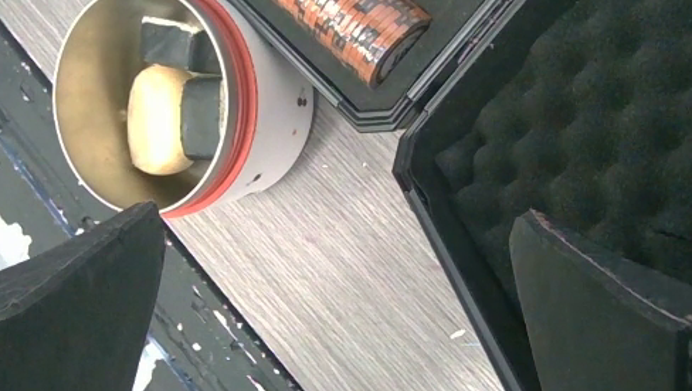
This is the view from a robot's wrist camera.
(1) As seen in the photo, which lies farther from the camera: the point at (118, 95) or the point at (684, 218)?
Solution: The point at (118, 95).
(2) As seen in the photo, which lies farther from the camera: the point at (366, 230) or the point at (48, 285)?
Solution: The point at (366, 230).
(3) As seen in the photo, which lies farther from the camera: the point at (665, 233) or the point at (515, 199)?
Solution: The point at (515, 199).
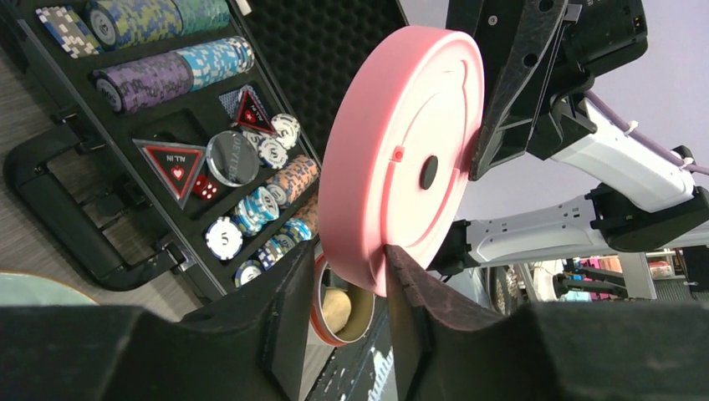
(4) As seen in the photo, which lies farther from the camera: the point at (613, 347) or the point at (18, 269)?
Solution: The point at (18, 269).
(5) As seen in the photo, which lies farther from the camera: the point at (388, 25) or the point at (181, 281)?
Solution: The point at (388, 25).
(6) As seen in the photo, which lies farther from the camera: the point at (32, 337) or the point at (206, 290)?
Solution: The point at (206, 290).
